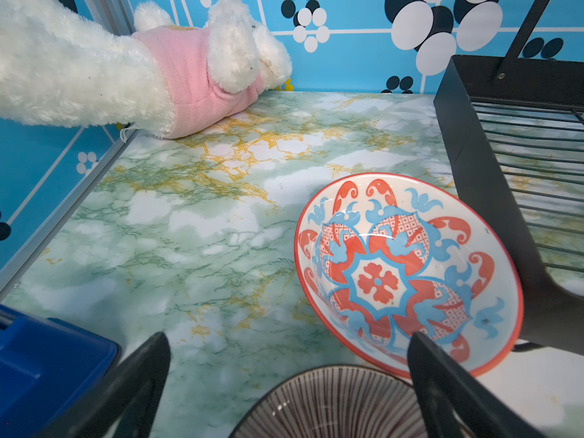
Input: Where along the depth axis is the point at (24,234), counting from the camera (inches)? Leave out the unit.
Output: 10.0
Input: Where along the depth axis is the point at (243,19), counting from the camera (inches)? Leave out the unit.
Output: 11.0
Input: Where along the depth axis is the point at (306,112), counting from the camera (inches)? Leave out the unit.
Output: 13.8
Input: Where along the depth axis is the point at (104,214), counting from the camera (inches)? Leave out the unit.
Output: 9.6
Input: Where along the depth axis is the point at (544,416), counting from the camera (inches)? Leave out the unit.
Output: 5.8
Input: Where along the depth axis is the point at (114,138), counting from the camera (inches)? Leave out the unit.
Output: 13.1
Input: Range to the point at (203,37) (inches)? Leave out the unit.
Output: 10.8
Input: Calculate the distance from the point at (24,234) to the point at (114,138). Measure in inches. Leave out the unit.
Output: 5.9
